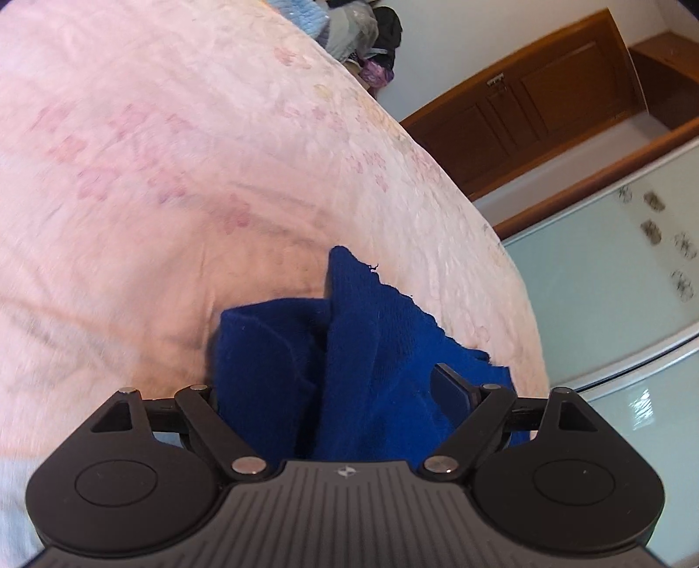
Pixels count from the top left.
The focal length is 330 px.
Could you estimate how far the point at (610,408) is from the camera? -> 69.7 cm.
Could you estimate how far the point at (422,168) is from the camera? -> 49.0 cm.
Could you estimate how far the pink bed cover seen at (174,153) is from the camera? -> 15.1 cm.
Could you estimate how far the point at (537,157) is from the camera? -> 209.6 cm.
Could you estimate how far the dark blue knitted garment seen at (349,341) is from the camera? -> 15.9 cm.
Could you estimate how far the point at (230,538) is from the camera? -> 3.9 cm.
